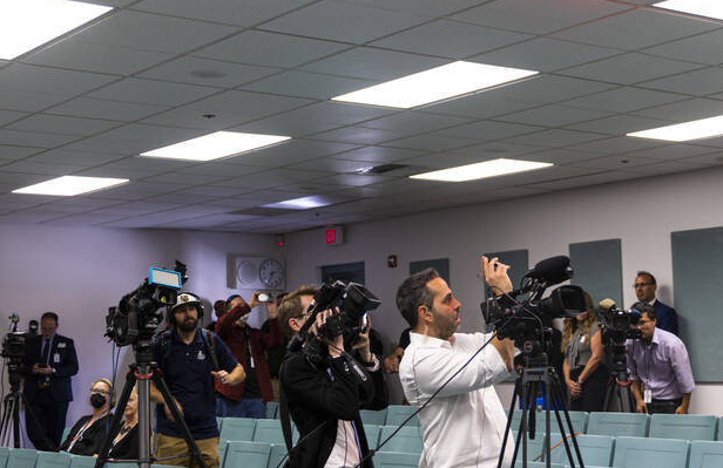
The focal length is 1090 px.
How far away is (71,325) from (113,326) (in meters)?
7.93

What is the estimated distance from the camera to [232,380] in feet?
21.4

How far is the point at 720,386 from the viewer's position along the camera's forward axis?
33.0 feet

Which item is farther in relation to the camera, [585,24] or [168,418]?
[168,418]

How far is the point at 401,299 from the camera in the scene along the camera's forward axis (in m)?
3.95

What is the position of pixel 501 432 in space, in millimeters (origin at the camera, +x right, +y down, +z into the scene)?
(494, 699, 3846)

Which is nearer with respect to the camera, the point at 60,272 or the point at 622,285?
the point at 622,285

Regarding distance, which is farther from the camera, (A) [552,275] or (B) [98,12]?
(B) [98,12]

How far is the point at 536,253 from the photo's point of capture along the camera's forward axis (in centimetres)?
1168

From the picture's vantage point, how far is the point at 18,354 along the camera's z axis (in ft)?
39.7

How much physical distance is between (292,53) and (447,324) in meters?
2.59

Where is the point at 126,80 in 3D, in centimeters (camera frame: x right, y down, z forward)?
(-139, -91, 644)

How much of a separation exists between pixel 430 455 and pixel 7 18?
119 inches

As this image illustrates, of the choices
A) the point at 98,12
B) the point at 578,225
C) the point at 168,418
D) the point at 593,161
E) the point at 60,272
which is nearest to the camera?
the point at 98,12

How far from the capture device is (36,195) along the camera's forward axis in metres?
10.8

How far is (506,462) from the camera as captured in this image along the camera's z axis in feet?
14.1

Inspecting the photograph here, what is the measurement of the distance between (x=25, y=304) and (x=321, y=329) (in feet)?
32.7

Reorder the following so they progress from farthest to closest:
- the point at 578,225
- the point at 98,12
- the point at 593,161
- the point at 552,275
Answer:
the point at 578,225 → the point at 593,161 → the point at 98,12 → the point at 552,275

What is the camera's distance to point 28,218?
12.6m

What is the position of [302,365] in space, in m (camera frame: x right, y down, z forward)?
(-0.21, 0.47, 3.91)

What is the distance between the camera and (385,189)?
1108 centimetres

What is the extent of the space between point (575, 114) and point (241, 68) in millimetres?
2635

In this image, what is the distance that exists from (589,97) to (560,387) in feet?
12.0
